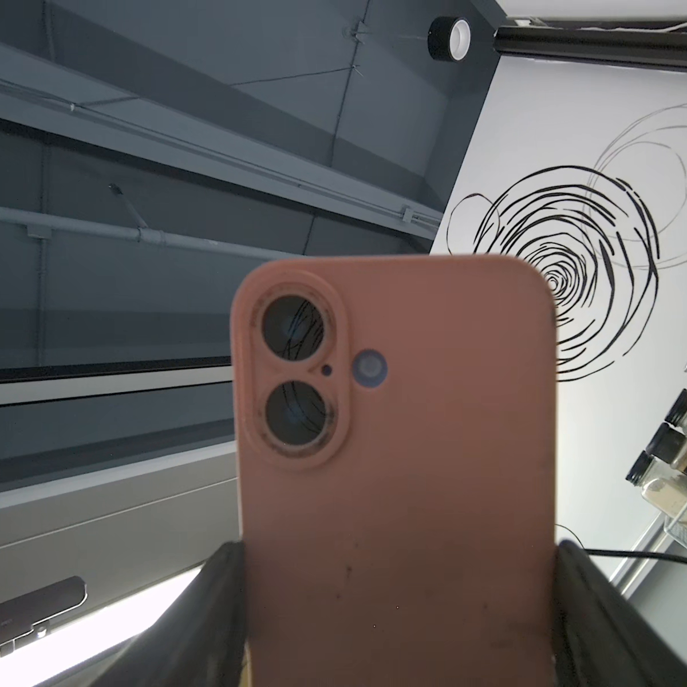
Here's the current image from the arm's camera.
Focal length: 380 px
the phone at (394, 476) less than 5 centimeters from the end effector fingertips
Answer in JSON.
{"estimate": true}
